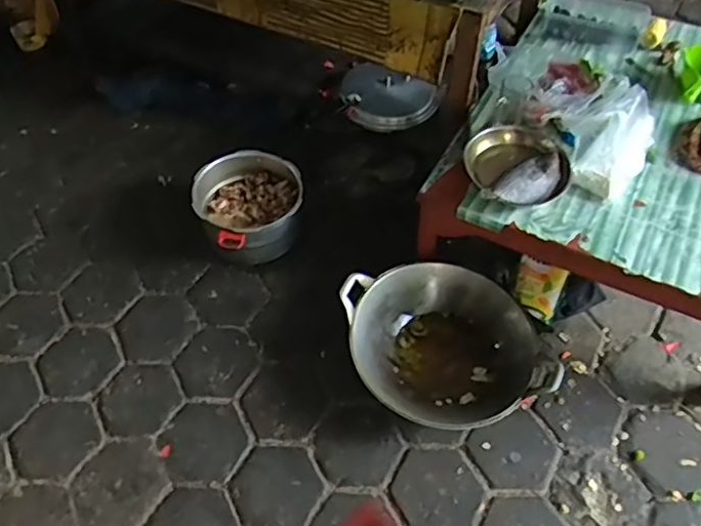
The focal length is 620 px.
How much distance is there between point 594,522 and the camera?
4.321ft

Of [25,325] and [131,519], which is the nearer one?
[131,519]

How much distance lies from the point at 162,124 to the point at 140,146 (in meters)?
0.252

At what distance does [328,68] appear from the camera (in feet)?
6.479

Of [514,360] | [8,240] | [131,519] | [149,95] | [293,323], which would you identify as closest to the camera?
[131,519]

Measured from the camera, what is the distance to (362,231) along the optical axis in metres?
1.878

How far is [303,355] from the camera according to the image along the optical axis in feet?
5.060

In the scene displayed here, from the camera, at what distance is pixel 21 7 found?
2153 mm

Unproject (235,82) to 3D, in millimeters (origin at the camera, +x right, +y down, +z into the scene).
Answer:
(-383, -599, 2052)

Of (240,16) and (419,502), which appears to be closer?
(419,502)

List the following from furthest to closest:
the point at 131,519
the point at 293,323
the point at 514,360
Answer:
the point at 293,323, the point at 514,360, the point at 131,519

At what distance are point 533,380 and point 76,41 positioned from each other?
1.777 meters

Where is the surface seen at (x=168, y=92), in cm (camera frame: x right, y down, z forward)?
(-63.0, -58.8, 213.1)

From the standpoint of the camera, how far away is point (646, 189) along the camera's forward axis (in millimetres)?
1391

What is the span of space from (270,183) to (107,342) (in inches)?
23.89

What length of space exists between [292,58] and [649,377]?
4.378ft

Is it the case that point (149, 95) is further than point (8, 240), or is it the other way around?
point (149, 95)

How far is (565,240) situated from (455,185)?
262 mm

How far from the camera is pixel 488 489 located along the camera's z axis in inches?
52.97

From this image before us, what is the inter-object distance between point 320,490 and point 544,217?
75.9 cm

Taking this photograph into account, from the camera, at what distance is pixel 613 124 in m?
1.335

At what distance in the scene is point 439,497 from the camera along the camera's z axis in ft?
4.382

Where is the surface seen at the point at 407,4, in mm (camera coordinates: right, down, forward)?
(128, -583, 1407)
